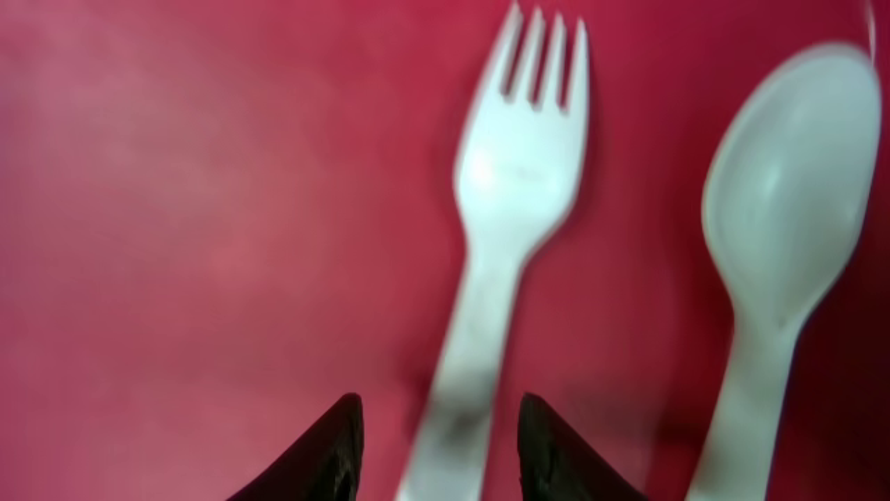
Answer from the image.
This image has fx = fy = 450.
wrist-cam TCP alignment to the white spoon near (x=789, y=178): right by 7 cm, up by 5 cm
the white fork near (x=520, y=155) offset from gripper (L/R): right by 2 cm
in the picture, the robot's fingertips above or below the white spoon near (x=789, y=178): below
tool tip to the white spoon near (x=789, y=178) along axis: 2 cm
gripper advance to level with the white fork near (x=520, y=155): 3 cm
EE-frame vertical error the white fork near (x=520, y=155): up by 5 cm
